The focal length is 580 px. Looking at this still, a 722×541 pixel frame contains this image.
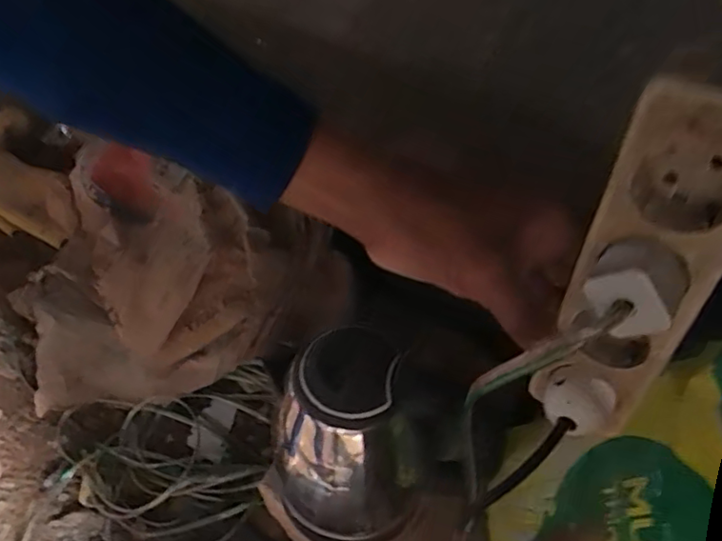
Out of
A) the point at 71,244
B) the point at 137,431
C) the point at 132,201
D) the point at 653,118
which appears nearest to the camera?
the point at 653,118

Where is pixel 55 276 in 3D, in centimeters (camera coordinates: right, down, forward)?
(-64.1, 1.3, 121.6)

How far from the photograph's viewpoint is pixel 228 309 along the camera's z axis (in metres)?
0.948

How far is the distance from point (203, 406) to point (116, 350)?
0.193 metres

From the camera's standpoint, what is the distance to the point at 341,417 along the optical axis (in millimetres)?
440

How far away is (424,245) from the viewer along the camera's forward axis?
0.294 metres

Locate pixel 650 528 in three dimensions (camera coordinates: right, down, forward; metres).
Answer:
(0.236, 0.210, 0.472)

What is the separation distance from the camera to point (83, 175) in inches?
44.50

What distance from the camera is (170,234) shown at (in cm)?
103.3

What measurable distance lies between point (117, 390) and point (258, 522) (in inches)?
13.98

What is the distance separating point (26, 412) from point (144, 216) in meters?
0.405

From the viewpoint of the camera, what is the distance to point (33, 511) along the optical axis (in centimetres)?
92.4

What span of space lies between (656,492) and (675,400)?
0.253ft

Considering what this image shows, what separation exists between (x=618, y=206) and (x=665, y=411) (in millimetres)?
320

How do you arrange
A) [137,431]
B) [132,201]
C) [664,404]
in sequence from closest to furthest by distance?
[664,404] → [137,431] → [132,201]

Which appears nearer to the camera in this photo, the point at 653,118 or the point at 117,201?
the point at 653,118

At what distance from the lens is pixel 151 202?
3.496 feet

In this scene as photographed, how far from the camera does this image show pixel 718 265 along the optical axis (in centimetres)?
24.0

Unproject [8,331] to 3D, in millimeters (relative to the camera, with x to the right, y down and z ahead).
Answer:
(-706, 123, 1157)

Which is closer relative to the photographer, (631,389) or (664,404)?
(631,389)

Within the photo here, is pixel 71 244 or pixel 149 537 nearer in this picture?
pixel 149 537

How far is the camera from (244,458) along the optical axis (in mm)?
949

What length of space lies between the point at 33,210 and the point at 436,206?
1.324 m
